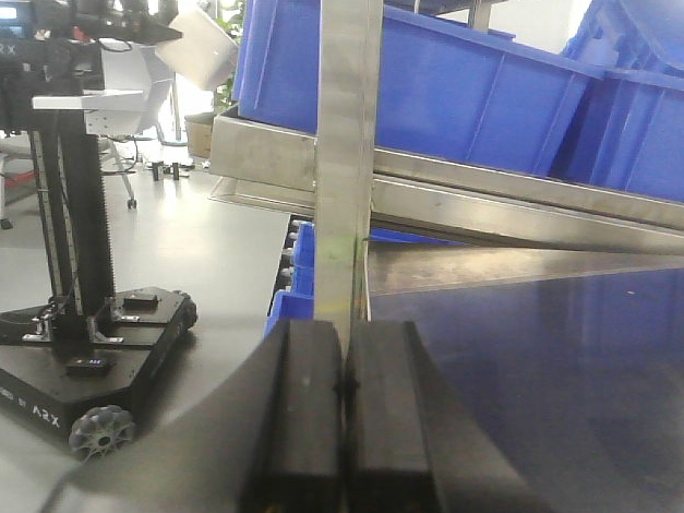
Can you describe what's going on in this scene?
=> A metal-framed structure with a dark blue surface fills the right side, with large blue plastic bins on the level above. On the left, a black robot on a wheeled base stands on a pale, shiny floor. White chairs and other items are visible in the background.
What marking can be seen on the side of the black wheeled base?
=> It has the letters ARX printed on it in white.
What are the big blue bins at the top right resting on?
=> A metal-framed shelf
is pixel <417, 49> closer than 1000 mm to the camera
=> Yes
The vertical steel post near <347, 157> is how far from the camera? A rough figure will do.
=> ~575 mm
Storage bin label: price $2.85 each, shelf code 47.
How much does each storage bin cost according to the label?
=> Each storage bin costs $2.85.
